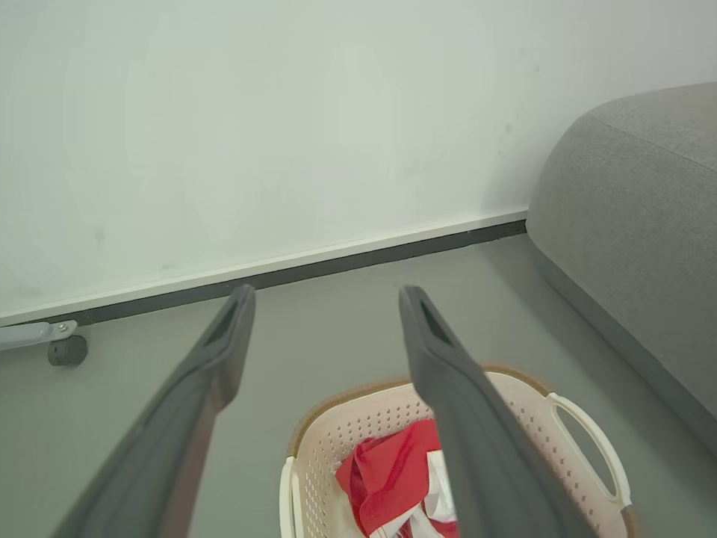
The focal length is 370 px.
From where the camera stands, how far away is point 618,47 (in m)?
0.66

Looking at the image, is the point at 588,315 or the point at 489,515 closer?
the point at 489,515

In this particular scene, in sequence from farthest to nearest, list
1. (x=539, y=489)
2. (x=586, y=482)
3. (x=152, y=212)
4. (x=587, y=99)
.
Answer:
(x=587, y=99) > (x=152, y=212) > (x=586, y=482) > (x=539, y=489)

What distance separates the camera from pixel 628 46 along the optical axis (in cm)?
66.4

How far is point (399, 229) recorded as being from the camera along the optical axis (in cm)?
76.0

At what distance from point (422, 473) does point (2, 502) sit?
58.6cm

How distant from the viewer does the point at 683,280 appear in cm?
42.9

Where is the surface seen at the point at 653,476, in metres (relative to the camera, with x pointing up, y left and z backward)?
(-0.269, -0.383, -0.467)

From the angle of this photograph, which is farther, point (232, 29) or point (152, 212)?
point (152, 212)

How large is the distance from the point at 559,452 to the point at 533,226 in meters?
0.39

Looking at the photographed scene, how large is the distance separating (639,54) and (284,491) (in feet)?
2.96

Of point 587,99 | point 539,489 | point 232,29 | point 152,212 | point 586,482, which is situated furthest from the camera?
point 587,99

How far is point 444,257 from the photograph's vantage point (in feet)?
2.65

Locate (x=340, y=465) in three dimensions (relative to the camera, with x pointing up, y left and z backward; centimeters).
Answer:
(-24.2, 2.0, -43.2)

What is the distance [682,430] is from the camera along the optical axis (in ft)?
1.67

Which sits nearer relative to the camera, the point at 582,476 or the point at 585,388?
the point at 582,476

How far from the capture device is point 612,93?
70.5 cm

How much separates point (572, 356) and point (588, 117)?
371 mm

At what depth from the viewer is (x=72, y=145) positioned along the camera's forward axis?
0.50m

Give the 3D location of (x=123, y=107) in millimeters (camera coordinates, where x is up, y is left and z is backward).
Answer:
(236, 340, -496)

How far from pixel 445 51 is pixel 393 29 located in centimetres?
9.5

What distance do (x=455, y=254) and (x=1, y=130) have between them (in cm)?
82.2

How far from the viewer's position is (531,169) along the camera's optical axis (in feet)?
2.50
